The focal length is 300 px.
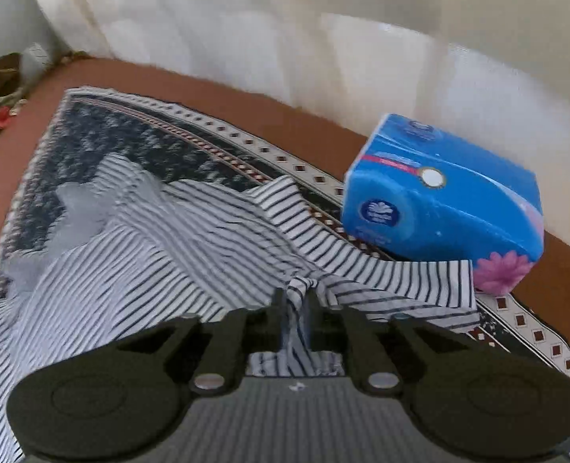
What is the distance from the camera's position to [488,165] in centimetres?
15.0

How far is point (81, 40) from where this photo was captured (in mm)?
518

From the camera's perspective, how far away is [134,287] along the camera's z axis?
193mm

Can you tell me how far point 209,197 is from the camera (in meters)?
0.236

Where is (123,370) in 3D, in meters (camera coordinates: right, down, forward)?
(-0.038, 0.032, 0.056)

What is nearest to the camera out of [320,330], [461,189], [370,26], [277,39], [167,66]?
[320,330]

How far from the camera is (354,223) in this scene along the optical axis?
182mm

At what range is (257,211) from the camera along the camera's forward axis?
220 millimetres

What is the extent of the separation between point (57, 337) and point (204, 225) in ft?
0.543

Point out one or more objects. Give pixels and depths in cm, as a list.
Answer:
- blue tissue pack [440, 200]: 13.8 cm

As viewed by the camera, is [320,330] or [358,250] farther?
[358,250]

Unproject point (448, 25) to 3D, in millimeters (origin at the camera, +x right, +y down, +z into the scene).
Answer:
(106, -137, 138)

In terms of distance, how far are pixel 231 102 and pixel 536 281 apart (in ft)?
1.178

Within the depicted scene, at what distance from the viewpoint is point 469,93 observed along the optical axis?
0.166 m

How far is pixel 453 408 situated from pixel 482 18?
0.666 ft

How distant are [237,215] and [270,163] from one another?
5.9 cm

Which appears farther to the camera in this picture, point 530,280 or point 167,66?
point 167,66

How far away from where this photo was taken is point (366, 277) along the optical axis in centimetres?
17.5
